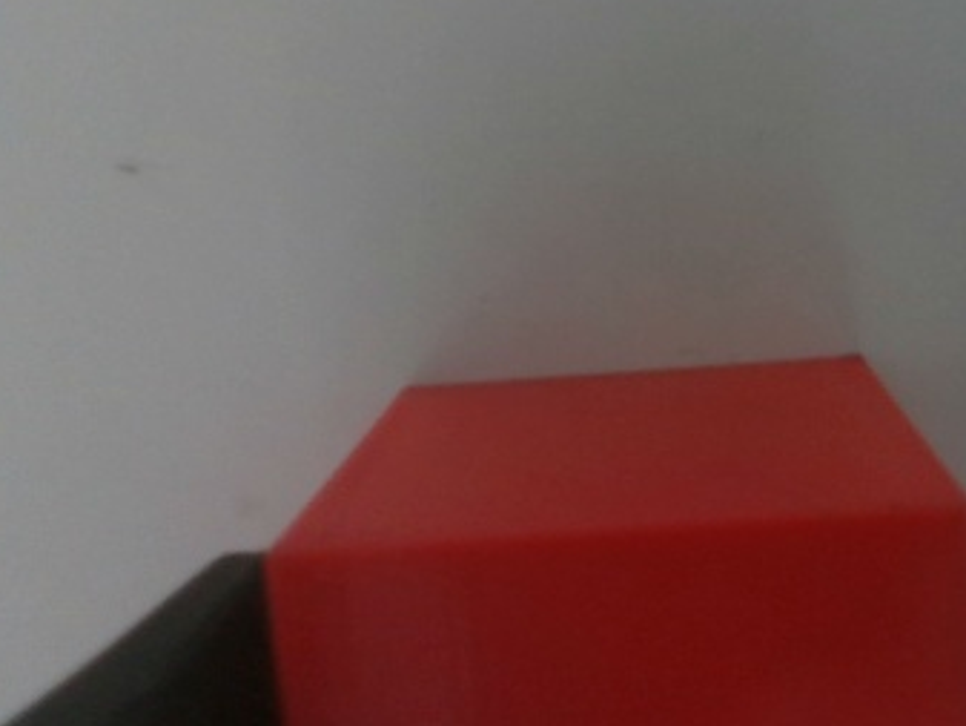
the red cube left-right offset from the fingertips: 0.6 cm to the left.
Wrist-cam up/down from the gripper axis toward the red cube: Up.
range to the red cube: 9.8 cm.
